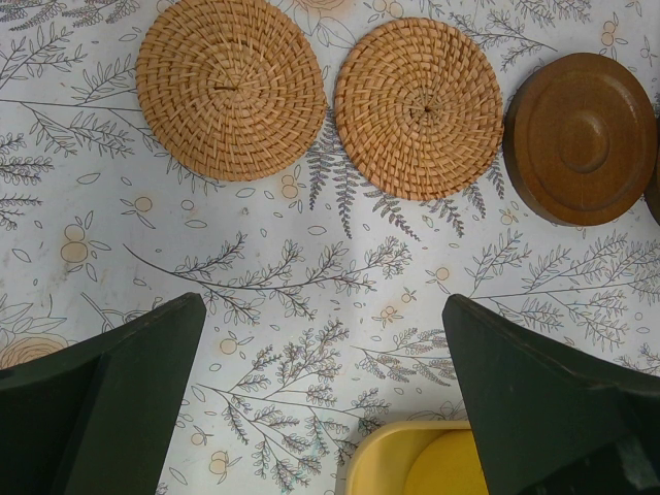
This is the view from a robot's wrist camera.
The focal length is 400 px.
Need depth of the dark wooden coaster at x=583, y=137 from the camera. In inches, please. 10.1 in
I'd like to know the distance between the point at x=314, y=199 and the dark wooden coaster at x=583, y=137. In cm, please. 18.1 cm
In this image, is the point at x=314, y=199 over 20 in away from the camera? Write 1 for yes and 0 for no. 0
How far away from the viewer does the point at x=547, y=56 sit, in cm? 25.6 cm
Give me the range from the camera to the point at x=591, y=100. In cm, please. 25.5 cm
